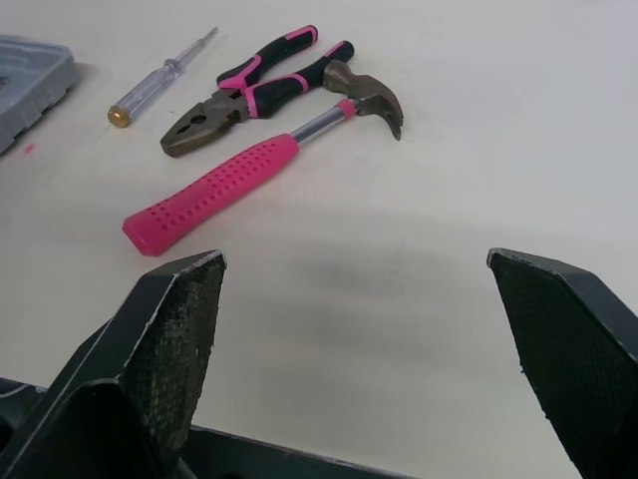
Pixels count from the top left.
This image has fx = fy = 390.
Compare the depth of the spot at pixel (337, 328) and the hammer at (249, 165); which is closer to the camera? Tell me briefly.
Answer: Closer: the spot at pixel (337, 328)
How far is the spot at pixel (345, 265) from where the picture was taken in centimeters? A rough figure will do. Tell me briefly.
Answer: 18 cm from the camera.
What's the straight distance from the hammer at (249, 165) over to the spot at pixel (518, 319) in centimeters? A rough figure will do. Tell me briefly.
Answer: Around 15 cm, point to point.
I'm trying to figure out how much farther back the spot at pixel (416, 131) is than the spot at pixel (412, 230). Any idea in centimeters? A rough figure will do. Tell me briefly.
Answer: Looks like 5 cm.
